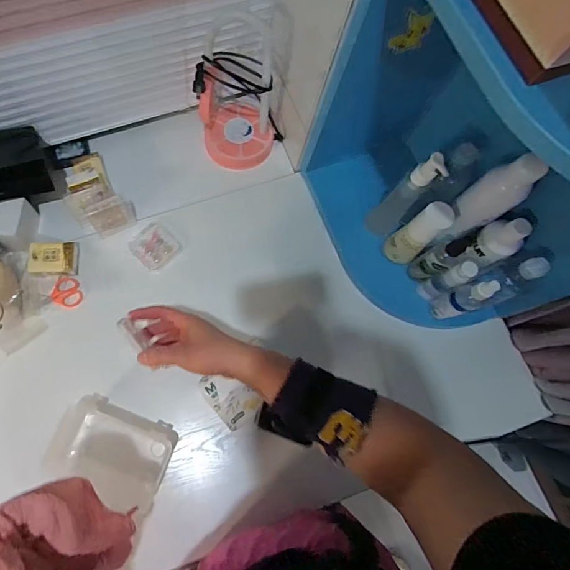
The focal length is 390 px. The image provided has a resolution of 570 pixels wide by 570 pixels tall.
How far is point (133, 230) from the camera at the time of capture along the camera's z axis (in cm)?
66.8

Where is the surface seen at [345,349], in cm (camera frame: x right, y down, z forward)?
(9.2, 10.7, 66.1)

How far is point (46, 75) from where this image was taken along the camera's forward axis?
578 millimetres

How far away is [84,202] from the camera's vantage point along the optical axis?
2.091 feet

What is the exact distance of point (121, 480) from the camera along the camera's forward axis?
550 mm

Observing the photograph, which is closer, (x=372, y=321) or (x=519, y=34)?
(x=519, y=34)

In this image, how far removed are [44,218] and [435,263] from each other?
665 mm

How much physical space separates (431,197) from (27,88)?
25.44 inches

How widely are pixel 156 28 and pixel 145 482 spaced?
2.246 ft

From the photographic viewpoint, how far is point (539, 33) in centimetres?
32.6

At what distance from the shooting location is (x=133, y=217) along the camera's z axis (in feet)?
2.221

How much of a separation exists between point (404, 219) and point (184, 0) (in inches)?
18.06

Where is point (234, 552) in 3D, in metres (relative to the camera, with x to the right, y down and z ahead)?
(-0.063, 0.321, 0.459)

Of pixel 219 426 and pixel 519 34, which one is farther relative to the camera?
pixel 219 426

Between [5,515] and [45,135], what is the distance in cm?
61.1

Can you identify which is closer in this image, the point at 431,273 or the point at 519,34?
the point at 519,34

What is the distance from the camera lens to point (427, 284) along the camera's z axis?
26.59 inches

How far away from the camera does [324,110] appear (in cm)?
61.5

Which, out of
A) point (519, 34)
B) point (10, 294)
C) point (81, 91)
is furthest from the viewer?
point (81, 91)

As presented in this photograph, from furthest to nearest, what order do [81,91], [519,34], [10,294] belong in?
[81,91], [10,294], [519,34]

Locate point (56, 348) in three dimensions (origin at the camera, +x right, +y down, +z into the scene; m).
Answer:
(-0.383, 0.106, 0.602)

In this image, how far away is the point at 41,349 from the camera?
1.947 feet

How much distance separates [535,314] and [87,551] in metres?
0.676
